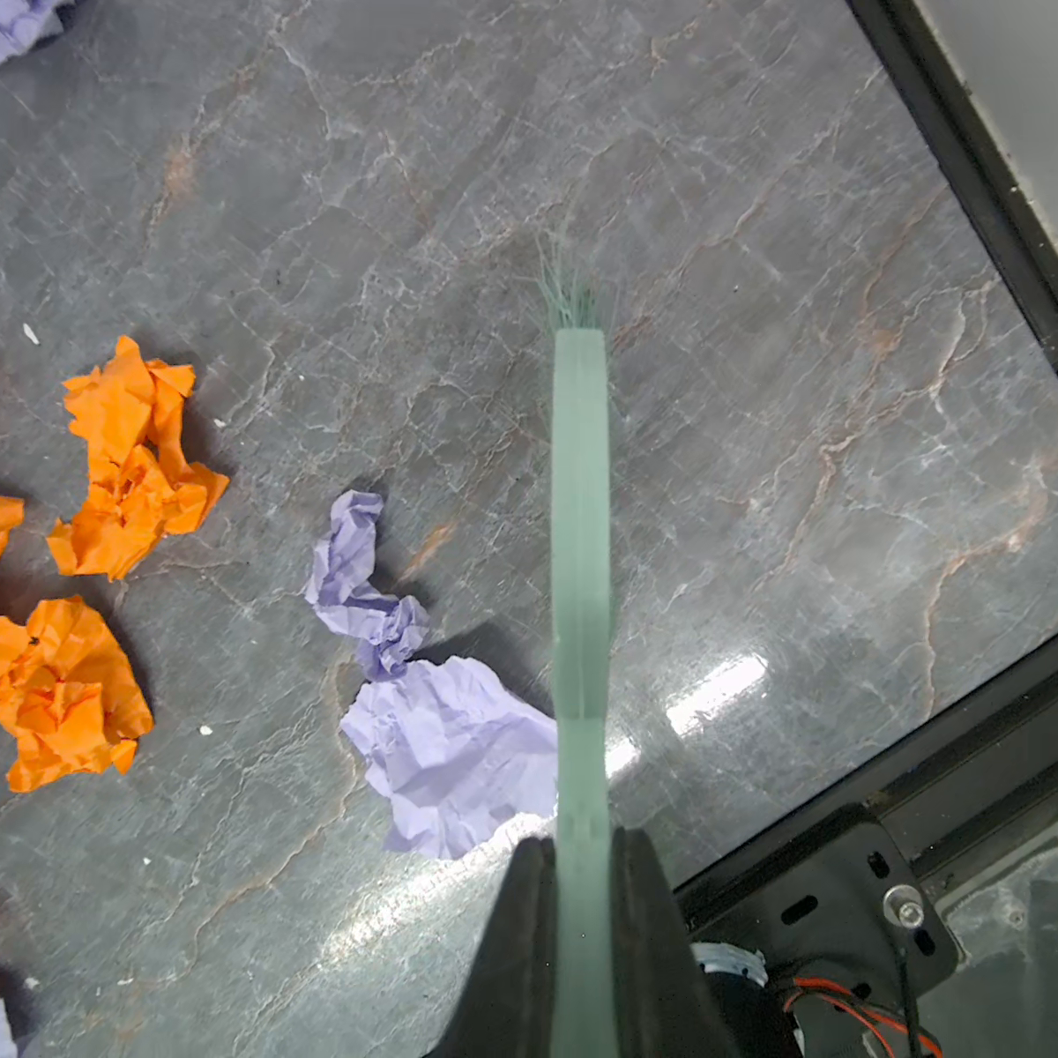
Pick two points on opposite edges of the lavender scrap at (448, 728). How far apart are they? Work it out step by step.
True size ≈ 7.3 cm
Opposite edges: (423, 661), (489, 836)
Apparent size = √((489 - 423)² + (836 - 661)²) = 187 px
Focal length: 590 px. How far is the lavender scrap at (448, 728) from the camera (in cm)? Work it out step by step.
Distance = focal length · true size / apparent size = 590 · 7.3 / 187 = 23.0 cm
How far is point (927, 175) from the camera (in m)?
0.231
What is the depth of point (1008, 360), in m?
0.233
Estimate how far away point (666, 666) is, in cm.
23.9
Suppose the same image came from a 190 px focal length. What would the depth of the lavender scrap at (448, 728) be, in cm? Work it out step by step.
Distance = focal length · true size / apparent size = 190 · 7.3 / 187 = 7.4 cm
